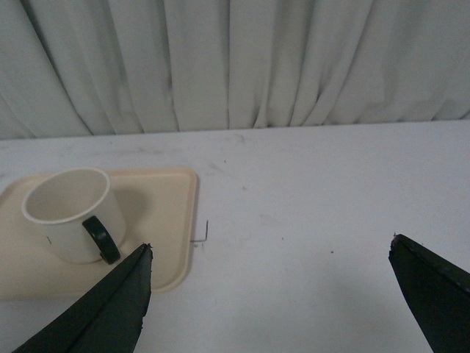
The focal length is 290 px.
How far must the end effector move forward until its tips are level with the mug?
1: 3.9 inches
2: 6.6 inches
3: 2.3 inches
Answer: 2: 6.6 inches
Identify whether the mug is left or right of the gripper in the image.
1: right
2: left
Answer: 2: left
